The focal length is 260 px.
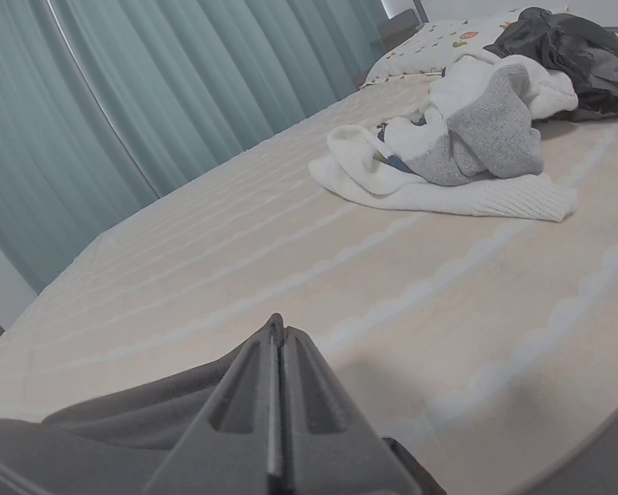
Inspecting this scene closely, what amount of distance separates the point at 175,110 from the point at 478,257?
1471mm

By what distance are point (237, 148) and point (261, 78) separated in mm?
410

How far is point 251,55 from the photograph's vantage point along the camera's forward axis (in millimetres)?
1098

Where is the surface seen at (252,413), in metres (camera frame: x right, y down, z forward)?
(-0.012, 0.039, 0.056)

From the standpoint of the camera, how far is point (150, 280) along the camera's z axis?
1.301ft

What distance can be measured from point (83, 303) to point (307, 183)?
1.804 feet

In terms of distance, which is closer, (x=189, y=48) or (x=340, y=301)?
(x=340, y=301)

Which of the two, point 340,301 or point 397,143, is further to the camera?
point 397,143

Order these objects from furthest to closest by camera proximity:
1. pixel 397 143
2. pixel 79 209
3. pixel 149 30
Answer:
pixel 79 209
pixel 149 30
pixel 397 143

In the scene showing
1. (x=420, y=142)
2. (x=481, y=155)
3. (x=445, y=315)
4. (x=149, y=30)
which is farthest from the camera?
(x=149, y=30)

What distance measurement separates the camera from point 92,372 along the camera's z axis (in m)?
0.25

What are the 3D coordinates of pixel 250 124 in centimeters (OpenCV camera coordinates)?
(-31.3, -66.6, 128.2)

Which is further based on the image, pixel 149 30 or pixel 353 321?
pixel 149 30

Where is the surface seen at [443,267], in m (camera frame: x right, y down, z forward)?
(0.101, 0.017, 0.189)

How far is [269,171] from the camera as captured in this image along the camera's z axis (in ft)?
1.94

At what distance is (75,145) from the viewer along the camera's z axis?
1.07 meters

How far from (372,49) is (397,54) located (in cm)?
67.1

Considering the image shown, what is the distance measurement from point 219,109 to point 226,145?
0.21m

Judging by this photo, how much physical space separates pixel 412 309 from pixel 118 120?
1609 millimetres

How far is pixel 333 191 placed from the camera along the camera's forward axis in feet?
1.09

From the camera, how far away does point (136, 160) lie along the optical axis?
4.006 feet

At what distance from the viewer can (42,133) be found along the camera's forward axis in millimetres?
955

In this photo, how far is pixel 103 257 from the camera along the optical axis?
70.0cm
